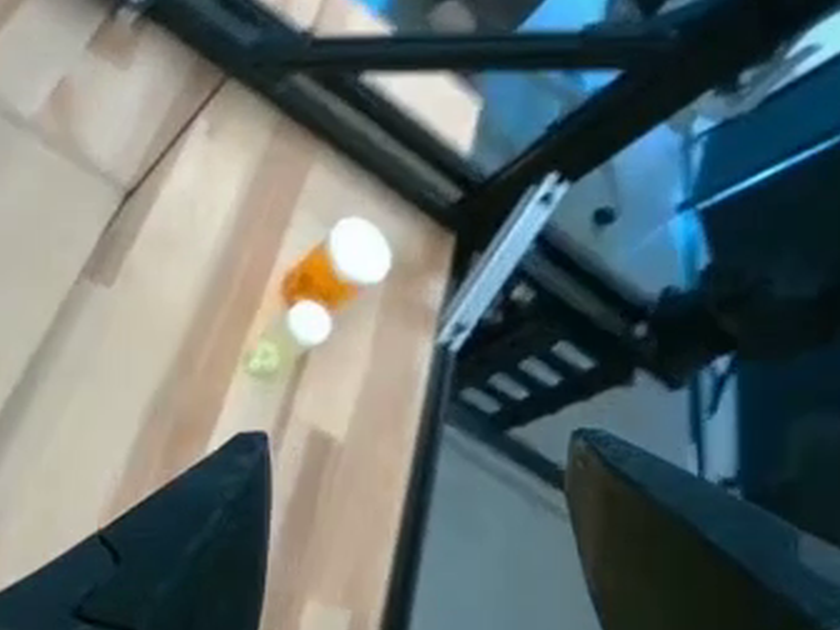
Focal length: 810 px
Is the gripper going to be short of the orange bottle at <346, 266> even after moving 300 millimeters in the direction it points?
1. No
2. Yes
2
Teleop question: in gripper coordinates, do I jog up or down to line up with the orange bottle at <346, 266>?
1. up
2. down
2
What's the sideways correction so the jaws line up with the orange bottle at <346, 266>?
left: 1.1 centimeters
